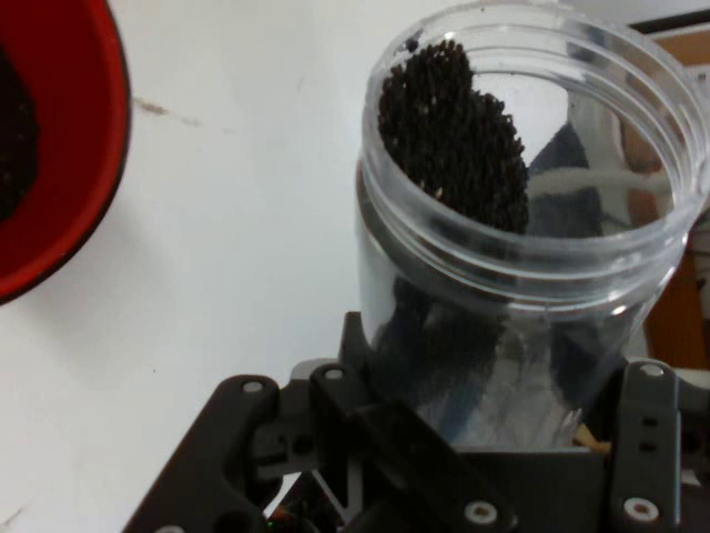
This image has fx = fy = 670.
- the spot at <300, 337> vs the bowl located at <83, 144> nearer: The bowl located at <83, 144>
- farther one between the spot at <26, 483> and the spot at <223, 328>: The spot at <223, 328>
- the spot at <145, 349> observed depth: 33.7 cm
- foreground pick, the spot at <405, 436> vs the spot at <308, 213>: The spot at <405, 436>
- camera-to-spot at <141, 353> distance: 33.6 cm
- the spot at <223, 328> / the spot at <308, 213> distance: 9.7 cm
